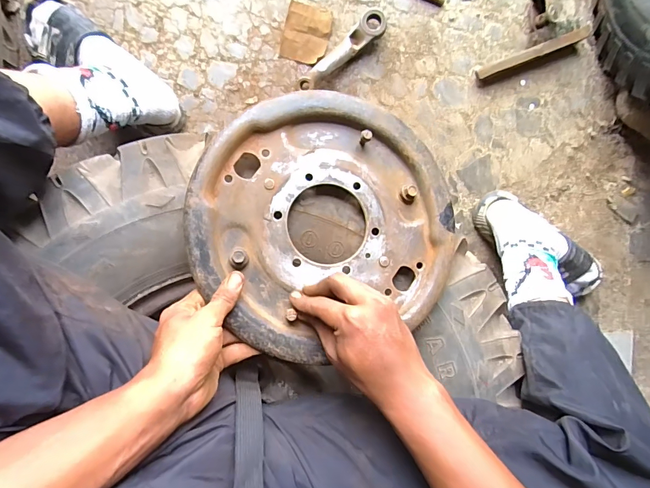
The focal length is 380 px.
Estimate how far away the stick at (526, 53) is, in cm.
69.8
